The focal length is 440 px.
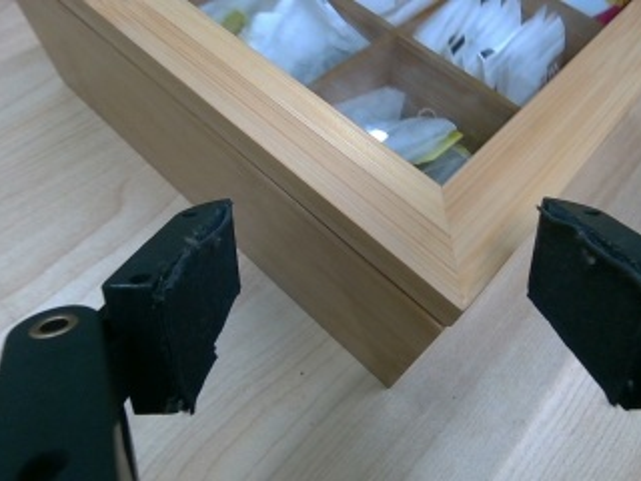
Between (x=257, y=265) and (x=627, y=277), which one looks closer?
(x=627, y=277)

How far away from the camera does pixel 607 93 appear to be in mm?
130

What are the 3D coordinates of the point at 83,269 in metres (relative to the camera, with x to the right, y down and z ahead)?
(-0.097, 0.012, 0.186)

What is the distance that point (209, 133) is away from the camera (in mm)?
133

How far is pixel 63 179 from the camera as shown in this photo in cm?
20.7

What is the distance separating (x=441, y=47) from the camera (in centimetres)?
15.3

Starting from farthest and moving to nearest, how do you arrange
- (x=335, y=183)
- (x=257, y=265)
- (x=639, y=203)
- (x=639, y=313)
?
1. (x=639, y=203)
2. (x=257, y=265)
3. (x=335, y=183)
4. (x=639, y=313)

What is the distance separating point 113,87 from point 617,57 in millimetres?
186

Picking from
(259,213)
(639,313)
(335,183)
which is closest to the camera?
(639,313)

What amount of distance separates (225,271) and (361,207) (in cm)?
3.5

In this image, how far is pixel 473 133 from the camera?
0.15 metres

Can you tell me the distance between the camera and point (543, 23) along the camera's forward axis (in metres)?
0.17

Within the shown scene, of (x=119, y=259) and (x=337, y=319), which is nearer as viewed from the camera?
(x=337, y=319)

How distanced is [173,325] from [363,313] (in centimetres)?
7.2

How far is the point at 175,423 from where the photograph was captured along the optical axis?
0.519ft

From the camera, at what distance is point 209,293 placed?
0.09 m

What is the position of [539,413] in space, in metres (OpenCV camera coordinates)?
(0.086, 0.068, 0.162)

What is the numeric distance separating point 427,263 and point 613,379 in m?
0.04

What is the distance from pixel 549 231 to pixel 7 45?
0.29 meters

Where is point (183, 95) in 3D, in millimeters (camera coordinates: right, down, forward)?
(-40, -42, 129)

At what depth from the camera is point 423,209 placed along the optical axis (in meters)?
0.11

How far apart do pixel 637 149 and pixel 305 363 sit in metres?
0.22

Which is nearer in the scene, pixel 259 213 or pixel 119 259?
pixel 259 213
